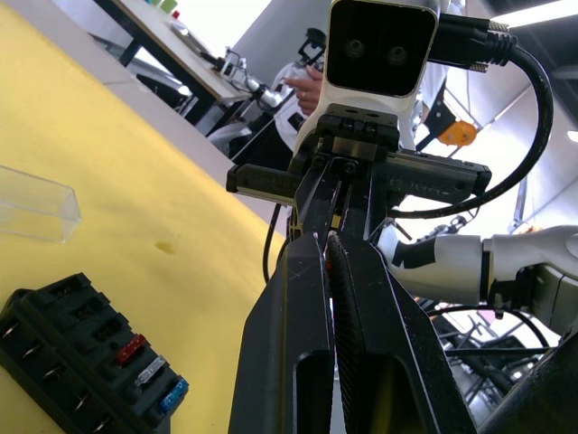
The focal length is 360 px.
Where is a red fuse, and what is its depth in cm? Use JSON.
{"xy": [139, 339], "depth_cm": 18.9}
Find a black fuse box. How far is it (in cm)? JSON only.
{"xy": [95, 374], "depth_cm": 16.2}
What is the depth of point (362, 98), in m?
0.165
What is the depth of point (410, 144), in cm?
18.0
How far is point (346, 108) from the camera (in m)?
0.168
